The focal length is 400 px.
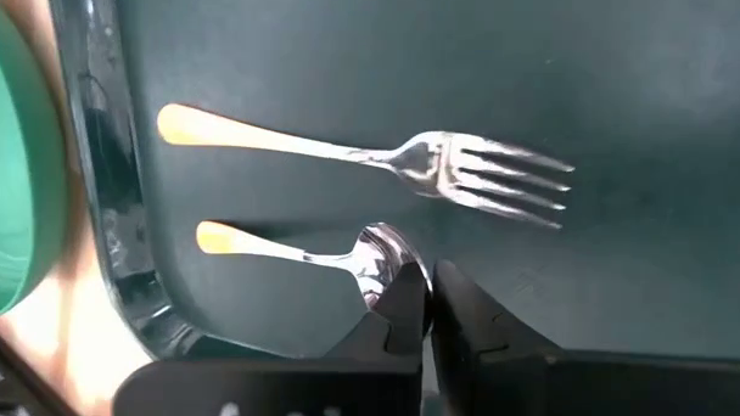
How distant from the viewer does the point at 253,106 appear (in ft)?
0.618

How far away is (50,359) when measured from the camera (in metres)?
0.346

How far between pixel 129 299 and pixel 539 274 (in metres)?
0.231

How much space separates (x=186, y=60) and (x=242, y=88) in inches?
1.49

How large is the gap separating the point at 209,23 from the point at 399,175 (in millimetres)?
118

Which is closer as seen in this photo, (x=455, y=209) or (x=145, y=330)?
(x=455, y=209)

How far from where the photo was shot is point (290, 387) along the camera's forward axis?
34mm

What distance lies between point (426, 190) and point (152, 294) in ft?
0.619

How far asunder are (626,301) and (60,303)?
15.18 inches

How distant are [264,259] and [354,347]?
15.6cm

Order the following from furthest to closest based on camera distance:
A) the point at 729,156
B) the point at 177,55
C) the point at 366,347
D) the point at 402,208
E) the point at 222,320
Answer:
the point at 222,320
the point at 177,55
the point at 402,208
the point at 729,156
the point at 366,347

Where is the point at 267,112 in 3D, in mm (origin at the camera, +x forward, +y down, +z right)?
(186, -45, -48)

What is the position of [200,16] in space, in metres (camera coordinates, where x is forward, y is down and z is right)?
(0.190, -0.092, -0.081)

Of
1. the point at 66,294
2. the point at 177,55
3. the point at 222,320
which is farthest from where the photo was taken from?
the point at 66,294

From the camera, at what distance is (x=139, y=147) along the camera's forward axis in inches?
9.04

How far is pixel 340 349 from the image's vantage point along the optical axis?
6.1cm

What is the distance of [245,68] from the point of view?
0.608ft

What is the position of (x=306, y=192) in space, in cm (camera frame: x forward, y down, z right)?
(18.7, -0.7, -3.0)

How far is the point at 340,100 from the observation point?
0.168m

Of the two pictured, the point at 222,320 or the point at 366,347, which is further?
the point at 222,320

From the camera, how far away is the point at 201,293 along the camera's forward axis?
0.236 metres

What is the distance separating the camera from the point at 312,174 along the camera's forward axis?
18.3 cm

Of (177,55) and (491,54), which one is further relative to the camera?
(177,55)
